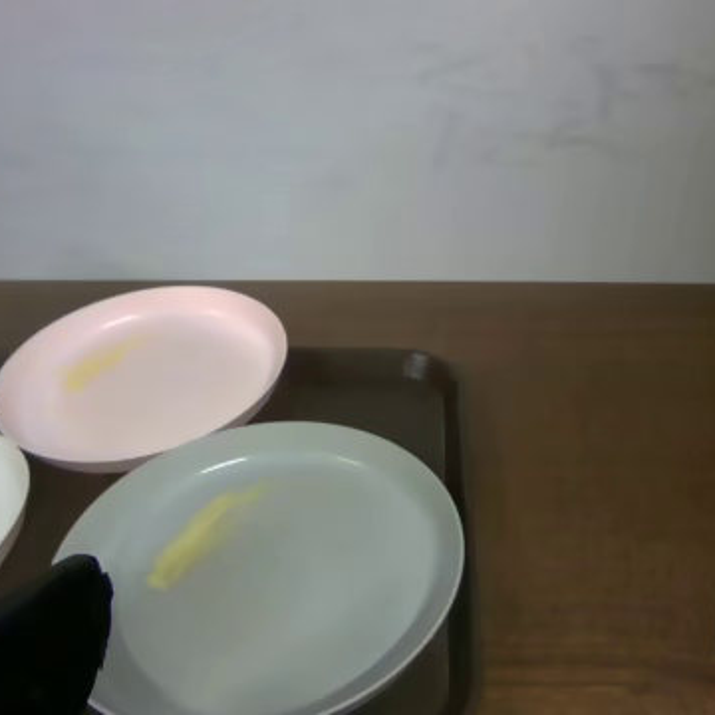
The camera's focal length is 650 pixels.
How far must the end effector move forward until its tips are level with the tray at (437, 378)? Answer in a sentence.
Moving straight along its axis, the tool tip reaches the level of the tray at (437, 378) after 34.3 centimeters.
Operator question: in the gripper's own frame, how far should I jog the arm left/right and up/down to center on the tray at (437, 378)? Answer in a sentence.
The in-plane displacement from the gripper axis to the tray at (437, 378) amounts to 1.7 centimeters right and 13.6 centimeters down.
